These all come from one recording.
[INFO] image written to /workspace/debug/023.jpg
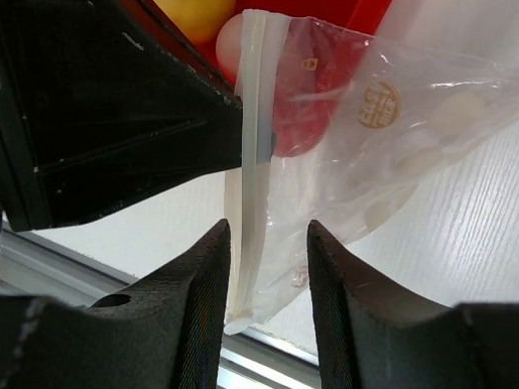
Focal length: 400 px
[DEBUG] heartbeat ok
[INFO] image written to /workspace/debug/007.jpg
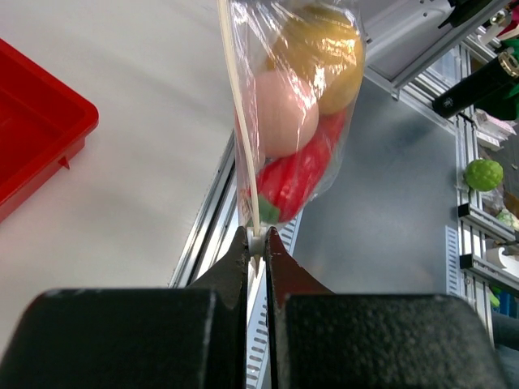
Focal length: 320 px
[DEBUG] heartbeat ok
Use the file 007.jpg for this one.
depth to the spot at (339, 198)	56.9 centimetres
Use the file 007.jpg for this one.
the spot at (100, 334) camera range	3.2 centimetres
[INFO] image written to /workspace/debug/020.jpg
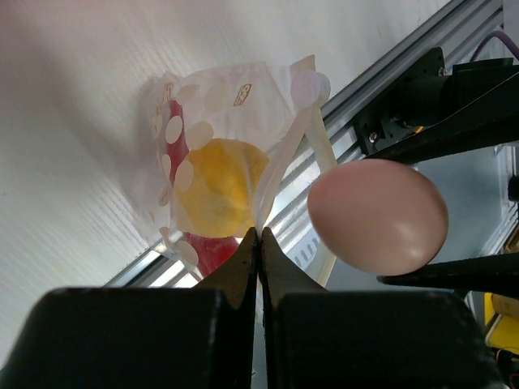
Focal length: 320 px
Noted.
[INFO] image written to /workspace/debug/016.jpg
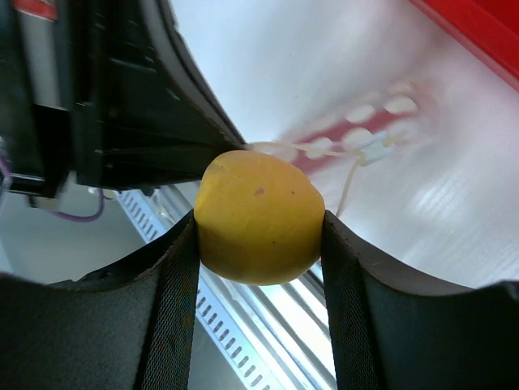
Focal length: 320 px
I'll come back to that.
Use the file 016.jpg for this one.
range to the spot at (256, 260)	13.2 centimetres
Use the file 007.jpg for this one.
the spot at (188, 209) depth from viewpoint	44.4 centimetres
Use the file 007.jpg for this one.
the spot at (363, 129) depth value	66.6 centimetres
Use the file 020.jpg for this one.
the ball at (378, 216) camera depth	11.9 centimetres
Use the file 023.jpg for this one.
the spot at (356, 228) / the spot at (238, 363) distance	16.4 centimetres
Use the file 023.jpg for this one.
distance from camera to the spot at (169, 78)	10.2 centimetres
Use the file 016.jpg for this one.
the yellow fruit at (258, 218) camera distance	12.9 centimetres
